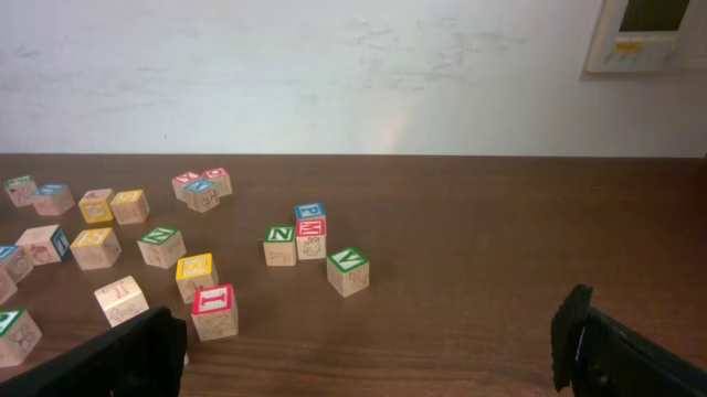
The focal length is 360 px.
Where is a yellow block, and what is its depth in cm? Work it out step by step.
Location: (194, 265)
Opposite edges: (176, 270), (211, 263)
Span in pixels = sqrt((211 - 176)^2 + (270 - 263)^2) = 36 px
Physical span: about 3.1 cm
Depth = focal length * physical span / span in pixels = 360 * 3.1 / 36 = 31.0 cm
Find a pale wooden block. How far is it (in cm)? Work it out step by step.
Location: (20, 334)
Opposite edges: (20, 310), (20, 363)
Span in pixels = 363 - 310 = 53 px
Physical span: about 4.1 cm
Depth = focal length * physical span / span in pixels = 360 * 4.1 / 53 = 27.8 cm
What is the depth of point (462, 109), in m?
0.60
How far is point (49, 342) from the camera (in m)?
0.29
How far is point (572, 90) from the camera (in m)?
0.58
